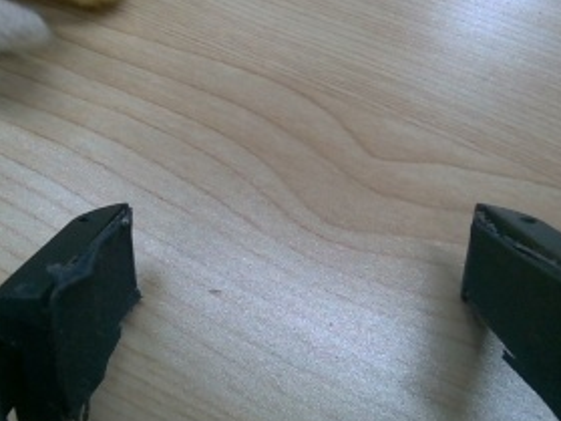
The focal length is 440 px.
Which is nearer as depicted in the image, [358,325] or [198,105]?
[358,325]

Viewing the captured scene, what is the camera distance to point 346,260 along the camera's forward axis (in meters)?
0.110

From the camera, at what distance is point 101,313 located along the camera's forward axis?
7.3 cm

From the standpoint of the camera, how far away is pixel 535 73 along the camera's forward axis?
144 mm

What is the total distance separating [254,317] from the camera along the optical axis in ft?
0.336

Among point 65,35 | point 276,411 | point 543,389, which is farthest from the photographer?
point 65,35

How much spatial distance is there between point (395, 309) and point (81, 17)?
138mm

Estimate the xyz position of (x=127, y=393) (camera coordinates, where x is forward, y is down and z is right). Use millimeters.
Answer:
(93, 40, -33)

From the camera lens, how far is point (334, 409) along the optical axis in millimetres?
94

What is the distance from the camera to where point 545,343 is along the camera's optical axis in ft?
0.230

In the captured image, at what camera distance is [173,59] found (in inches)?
5.49

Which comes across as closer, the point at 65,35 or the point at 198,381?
the point at 198,381

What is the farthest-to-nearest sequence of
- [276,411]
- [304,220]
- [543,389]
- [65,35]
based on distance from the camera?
[65,35] > [304,220] > [276,411] > [543,389]

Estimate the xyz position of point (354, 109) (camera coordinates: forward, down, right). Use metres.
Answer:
(0.133, -0.031, 0.022)

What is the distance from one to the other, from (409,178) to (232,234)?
0.052 meters

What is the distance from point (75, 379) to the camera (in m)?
0.065

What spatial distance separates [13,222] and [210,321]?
5.8 cm

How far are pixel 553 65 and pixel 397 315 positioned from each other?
10.4 cm

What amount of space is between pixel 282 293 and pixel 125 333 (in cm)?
3.7

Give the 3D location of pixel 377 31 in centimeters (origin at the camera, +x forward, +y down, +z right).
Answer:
(15.0, -6.1, 3.3)

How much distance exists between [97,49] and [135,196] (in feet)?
0.192

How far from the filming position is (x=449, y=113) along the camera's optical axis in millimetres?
134
